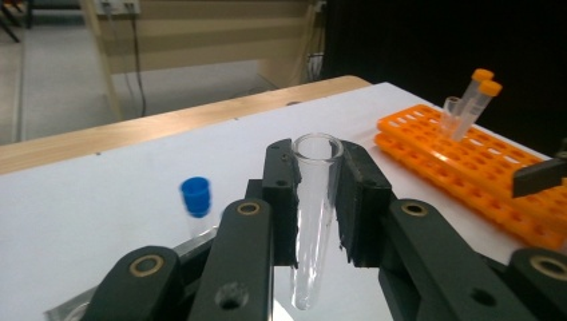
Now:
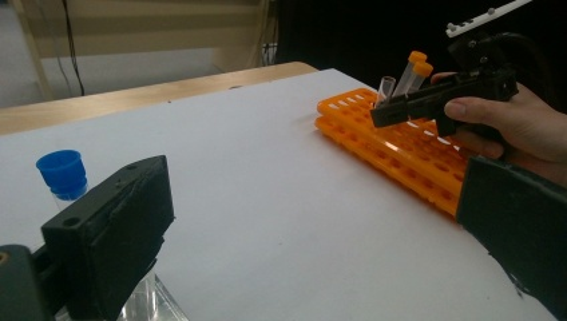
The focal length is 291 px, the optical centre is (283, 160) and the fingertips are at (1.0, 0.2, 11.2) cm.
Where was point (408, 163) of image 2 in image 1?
[473, 183]
